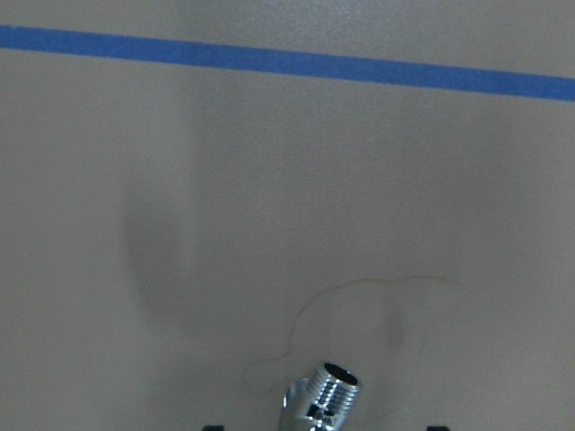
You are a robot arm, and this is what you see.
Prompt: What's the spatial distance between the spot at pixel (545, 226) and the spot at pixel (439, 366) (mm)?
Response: The straight-line distance between the spot at pixel (545, 226) and the spot at pixel (439, 366) is 81mm.

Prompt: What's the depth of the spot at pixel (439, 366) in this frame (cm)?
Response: The camera is separated from the spot at pixel (439, 366) by 19cm.

